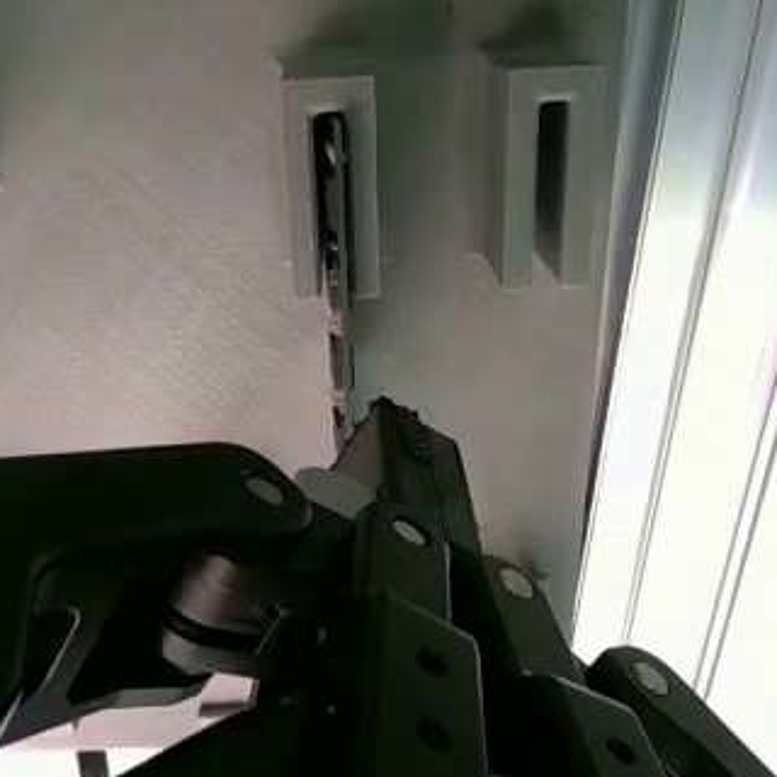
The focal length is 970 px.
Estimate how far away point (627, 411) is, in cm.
20.9
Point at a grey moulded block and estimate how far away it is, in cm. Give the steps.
Position in the image: (545, 103)
Edges: (540, 257), (546, 58)
Size in pixels = sqrt((546 - 540)^2 + (257 - 58)^2) = 199 px
Physical size ≈ 3.4 cm
Distance from the camera = focal length * physical size / size in pixels = 970 * 3.4 / 199 = 16.6 cm
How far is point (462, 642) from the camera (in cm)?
10.4
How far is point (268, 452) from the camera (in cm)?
20.8
